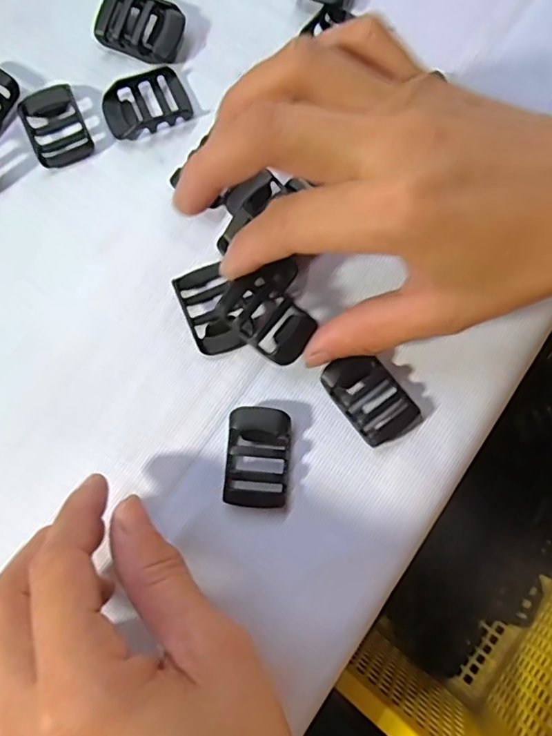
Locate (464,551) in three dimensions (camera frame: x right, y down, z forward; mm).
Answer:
(133, 129, 376)

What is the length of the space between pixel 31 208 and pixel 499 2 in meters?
0.237

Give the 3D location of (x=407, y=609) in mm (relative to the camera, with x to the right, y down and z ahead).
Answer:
(91, 167, 371)

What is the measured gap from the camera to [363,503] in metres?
0.212

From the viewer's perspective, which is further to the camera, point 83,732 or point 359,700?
point 359,700

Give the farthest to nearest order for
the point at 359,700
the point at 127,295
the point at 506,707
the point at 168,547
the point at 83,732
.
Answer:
the point at 506,707 > the point at 359,700 > the point at 127,295 > the point at 168,547 > the point at 83,732

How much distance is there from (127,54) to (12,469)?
0.640 ft

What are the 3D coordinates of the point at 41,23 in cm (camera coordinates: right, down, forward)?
(-11.3, -16.6, 25.8)

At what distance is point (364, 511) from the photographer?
21.1 centimetres

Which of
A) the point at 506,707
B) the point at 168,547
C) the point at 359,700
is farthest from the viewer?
the point at 506,707

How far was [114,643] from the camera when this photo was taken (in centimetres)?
14.3

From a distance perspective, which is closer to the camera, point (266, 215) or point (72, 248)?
point (266, 215)

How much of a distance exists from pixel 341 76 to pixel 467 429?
0.456 feet

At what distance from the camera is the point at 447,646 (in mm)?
363

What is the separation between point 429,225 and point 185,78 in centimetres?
16.1

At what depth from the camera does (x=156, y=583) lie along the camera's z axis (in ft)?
0.535

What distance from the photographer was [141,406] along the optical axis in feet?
0.736

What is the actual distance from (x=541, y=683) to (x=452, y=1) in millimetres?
362

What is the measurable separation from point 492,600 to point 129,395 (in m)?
0.293

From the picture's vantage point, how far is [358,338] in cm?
19.5

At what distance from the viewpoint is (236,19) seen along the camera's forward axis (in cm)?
25.5

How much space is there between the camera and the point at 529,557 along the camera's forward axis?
0.370 meters
